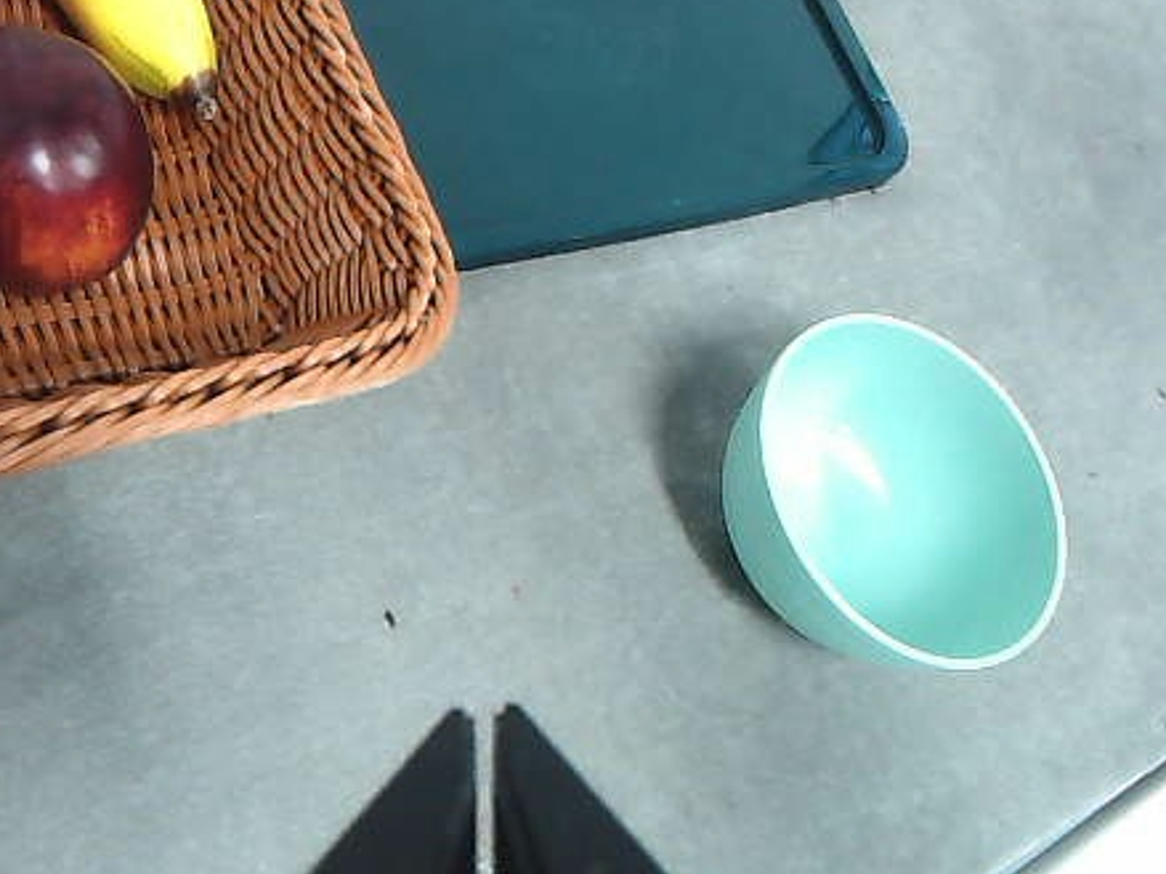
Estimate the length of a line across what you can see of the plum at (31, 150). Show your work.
True size ≈ 6.6 cm
Opposite edges: (31, 27), (31, 293)
Size in the image = 293 - 27 = 266 px
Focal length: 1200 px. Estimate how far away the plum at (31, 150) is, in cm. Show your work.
Distance from the camera = focal length · true size / size in the image = 1200 · 6.6 / 266 = 29.8 cm
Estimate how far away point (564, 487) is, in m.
0.40
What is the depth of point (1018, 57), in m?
0.61
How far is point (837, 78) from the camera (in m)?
0.54
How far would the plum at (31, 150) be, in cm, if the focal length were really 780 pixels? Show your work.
Distance from the camera = focal length · true size / size in the image = 780 · 6.6 / 266 = 19.4 cm
